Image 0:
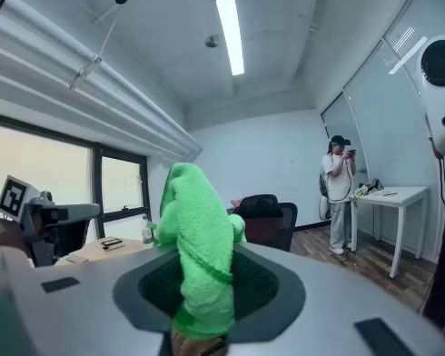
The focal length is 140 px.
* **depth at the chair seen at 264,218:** 1.1 m.
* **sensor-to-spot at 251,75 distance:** 2.8 m.
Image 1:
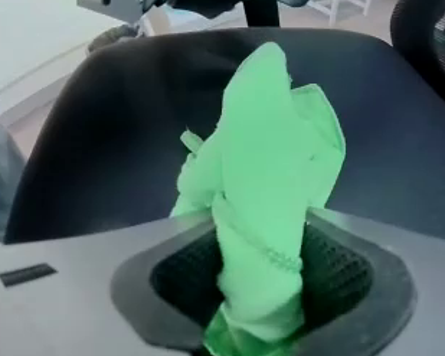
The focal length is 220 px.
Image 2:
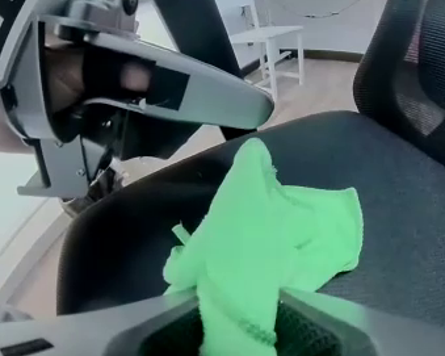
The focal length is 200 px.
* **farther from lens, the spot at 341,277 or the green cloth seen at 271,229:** The spot at 341,277.
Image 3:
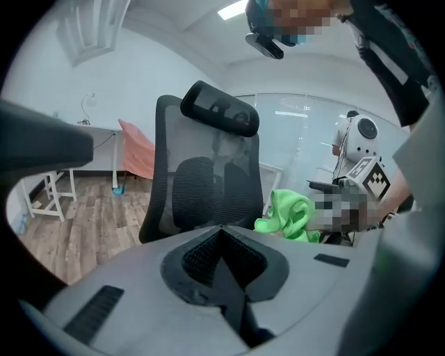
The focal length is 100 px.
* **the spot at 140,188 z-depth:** 1.3 m.
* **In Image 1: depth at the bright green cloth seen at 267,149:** 0.1 m.
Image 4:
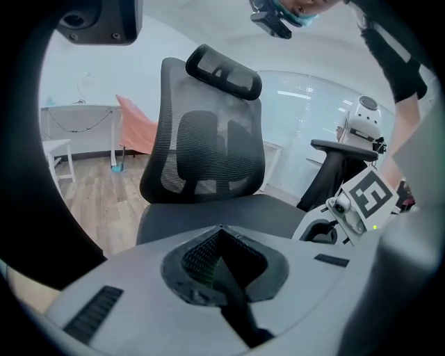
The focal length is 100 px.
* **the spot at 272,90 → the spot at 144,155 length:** 3.0 m.
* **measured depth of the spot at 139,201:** 0.7 m.
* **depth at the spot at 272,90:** 1.8 m.
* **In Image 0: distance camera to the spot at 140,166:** 2.1 m.
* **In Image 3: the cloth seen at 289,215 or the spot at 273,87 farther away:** The spot at 273,87.
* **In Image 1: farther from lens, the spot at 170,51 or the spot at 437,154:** The spot at 170,51.
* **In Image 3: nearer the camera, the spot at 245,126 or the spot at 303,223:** The spot at 303,223.
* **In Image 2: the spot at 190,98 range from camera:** 0.1 m.
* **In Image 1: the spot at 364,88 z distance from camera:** 0.2 m.
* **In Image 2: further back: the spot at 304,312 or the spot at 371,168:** The spot at 371,168.
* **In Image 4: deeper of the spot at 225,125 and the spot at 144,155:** The spot at 144,155.
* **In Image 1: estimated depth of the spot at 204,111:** 0.2 m.
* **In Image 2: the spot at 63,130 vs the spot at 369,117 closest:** The spot at 63,130.
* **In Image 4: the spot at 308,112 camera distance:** 1.5 m.
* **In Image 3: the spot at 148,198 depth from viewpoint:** 1.1 m.
